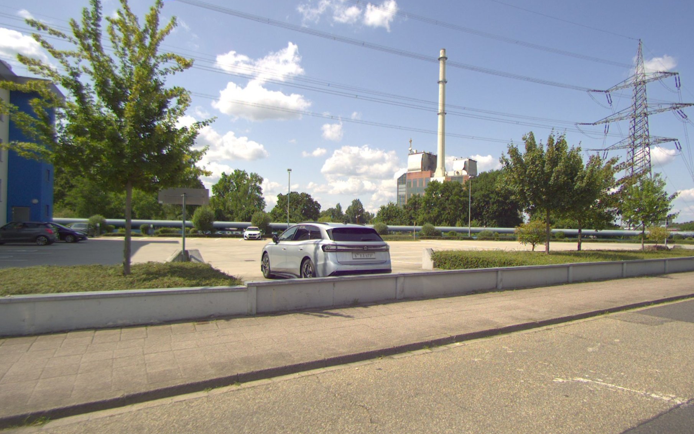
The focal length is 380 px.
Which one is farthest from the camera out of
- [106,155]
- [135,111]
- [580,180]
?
[580,180]

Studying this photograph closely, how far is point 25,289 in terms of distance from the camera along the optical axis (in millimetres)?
5021

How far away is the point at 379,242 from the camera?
8.25 metres

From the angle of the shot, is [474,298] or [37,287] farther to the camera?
[474,298]

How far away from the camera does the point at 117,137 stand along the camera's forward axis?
21.3 ft

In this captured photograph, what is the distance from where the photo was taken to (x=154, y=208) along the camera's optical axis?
196 feet

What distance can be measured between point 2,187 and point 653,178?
45.3 meters

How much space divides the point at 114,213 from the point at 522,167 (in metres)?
61.4

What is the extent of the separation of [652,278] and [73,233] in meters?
34.7

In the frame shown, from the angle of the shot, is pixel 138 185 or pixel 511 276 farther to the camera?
pixel 511 276

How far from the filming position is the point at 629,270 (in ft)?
40.8

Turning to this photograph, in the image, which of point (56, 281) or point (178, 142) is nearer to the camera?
point (56, 281)

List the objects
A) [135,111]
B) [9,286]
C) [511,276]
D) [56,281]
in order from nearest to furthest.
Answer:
1. [9,286]
2. [56,281]
3. [135,111]
4. [511,276]

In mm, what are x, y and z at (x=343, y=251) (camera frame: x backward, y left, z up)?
(-7908, 62, -699)

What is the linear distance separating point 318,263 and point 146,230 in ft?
142

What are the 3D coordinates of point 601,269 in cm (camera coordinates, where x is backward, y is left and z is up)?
(-1161, -791, -156)

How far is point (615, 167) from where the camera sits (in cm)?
1623

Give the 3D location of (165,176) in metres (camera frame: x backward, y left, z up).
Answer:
(-7.63, 3.62, 0.78)

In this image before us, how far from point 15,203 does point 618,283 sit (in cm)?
4386

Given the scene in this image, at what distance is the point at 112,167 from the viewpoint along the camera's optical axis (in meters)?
6.73

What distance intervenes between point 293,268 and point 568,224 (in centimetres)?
7240

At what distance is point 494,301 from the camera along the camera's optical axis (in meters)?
7.58

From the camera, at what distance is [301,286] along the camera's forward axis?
259 inches
